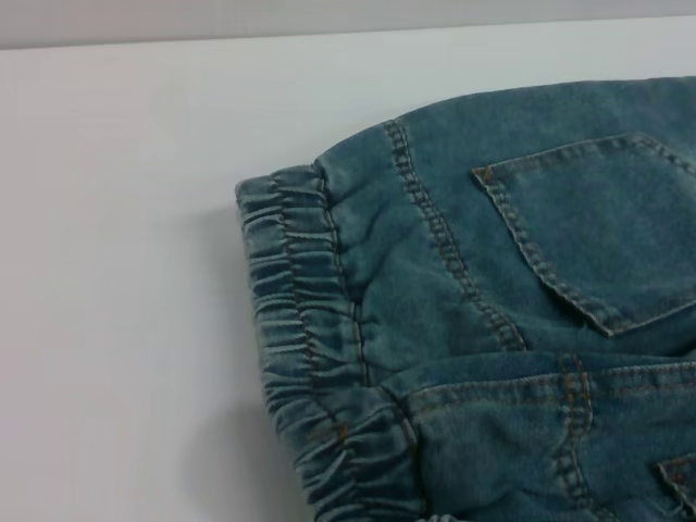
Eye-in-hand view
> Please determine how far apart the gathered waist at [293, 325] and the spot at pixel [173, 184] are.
about 11.0 cm
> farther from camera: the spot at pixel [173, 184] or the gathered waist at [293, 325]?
the spot at pixel [173, 184]
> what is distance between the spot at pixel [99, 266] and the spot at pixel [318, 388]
about 12.0 cm
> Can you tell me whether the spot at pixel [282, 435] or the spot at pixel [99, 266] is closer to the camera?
the spot at pixel [282, 435]
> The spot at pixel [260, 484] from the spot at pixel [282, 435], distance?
about 2.0 cm
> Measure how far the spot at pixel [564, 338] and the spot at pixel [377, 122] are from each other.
about 16.3 cm
